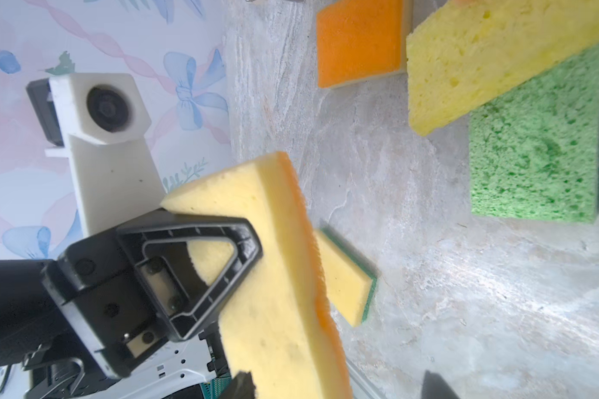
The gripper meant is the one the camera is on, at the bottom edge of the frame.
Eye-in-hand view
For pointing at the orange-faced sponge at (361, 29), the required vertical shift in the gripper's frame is up.
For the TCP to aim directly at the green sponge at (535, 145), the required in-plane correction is 12.2cm to the right and 4.9cm up.
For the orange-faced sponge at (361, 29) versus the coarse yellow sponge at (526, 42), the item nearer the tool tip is the coarse yellow sponge.
